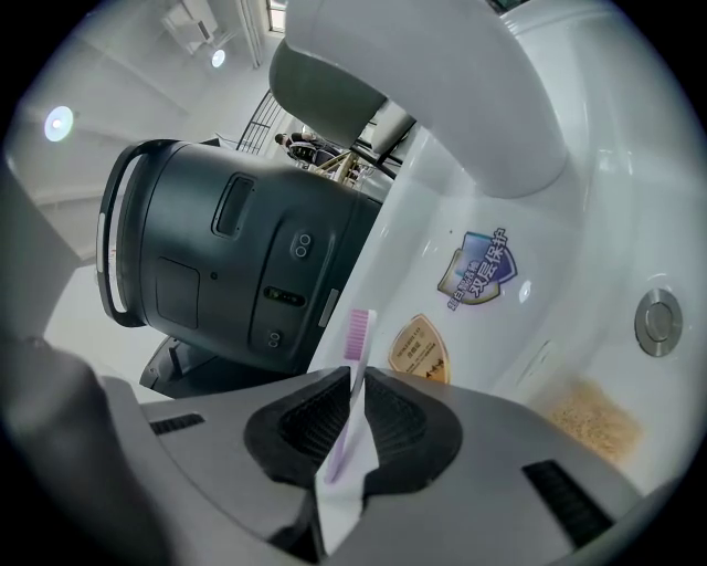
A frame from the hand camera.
What is the depth value of pixel (443, 163)? Give it in m.
=> 0.087 m
What is the depth value of the lavender toothbrush located at (357, 338)? Give it in m.
=> 0.098 m
What is the depth value of the black bin located at (222, 254)? Give it in m.
=> 0.276 m
What is the depth value of pixel (303, 237)? Give it in m.
=> 0.318 m
